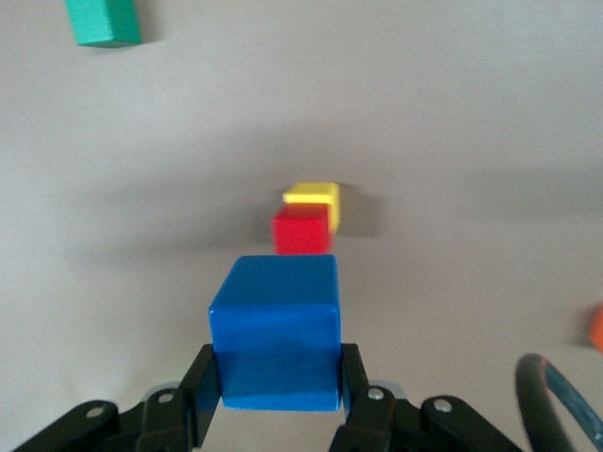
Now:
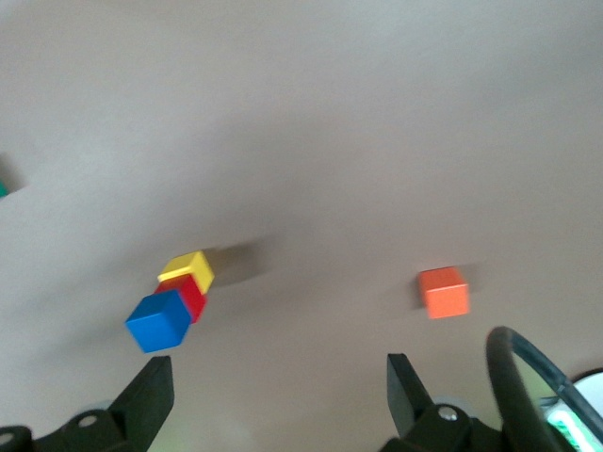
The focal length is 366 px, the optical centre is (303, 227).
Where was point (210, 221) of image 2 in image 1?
[367, 150]
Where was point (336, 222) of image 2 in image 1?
[529, 201]
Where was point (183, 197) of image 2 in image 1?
[347, 108]
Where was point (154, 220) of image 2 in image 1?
[298, 128]
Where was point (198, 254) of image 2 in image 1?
[336, 187]
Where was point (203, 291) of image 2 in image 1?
[332, 230]
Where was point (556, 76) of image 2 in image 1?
out of view
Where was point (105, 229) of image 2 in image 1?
[235, 121]
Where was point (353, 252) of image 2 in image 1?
[531, 247]
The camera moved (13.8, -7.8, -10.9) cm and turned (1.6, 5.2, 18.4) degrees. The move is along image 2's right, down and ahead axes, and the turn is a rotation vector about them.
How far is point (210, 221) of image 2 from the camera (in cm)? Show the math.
Match in image 1: (367, 150)
Lens distortion: small
Without the rotation = (367, 150) rotated by (-1.6, -5.2, -18.4) degrees = (308, 150)
Shift in x = 308 − 210 = 98 px
Pixels from centre = 308 − 303 = 5 px
Depth = (focal length × move right − pixels from centre × move ahead) / shift = (366 × 13.8 − 5 × (-10.9)) / 98 = (5050.8 − (-54.5)) / 98 = 5105.3 / 98 = 52.1 cm
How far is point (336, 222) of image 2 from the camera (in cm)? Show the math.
Match in image 1: (529, 201)
Lens distortion: small
Without the rotation = (529, 201) rotated by (-1.6, -5.2, -18.4) degrees = (468, 151)
Shift in x = 468 − 336 = 132 px
Pixels from centre = 468 − 303 = 165 px
Depth = (focal length × move right − pixels from centre × move ahead) / shift = (366 × 13.8 − 165 × (-10.9)) / 132 = (5050.8 − (-1798.5)) / 132 = 6849.3 / 132 = 51.9 cm
